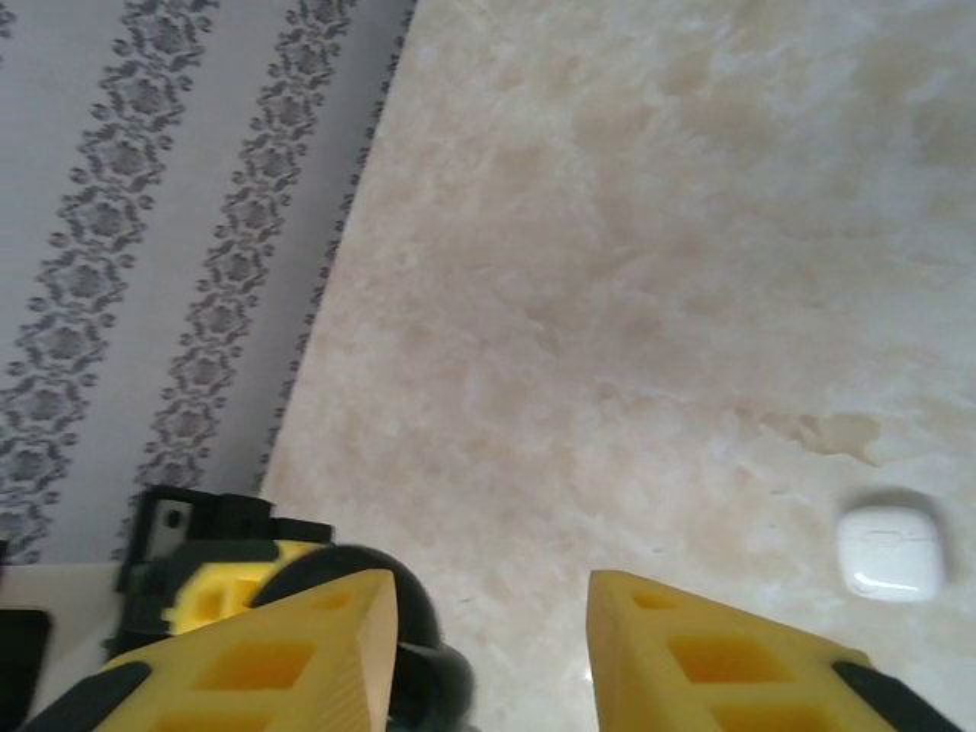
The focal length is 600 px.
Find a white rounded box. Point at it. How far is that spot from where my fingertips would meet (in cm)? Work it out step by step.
Where the fingertips would meet: at (492, 599), depth ≈ 9.3 cm
White rounded box: at (891, 551), depth ≈ 28.8 cm
Forward = object depth - fingertip depth = 28.8 - 9.3 = 19.5 cm
Right of the fingertips ≈ 19.5 cm
Down from the fingertips ≈ 5.2 cm
Total distance = √(forward² + right² + down²) = √(19.5² + 19.5² + 5.2²) = 28.1 cm
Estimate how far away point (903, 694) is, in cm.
5.8
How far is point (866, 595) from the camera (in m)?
0.297
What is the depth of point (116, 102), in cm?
53.7
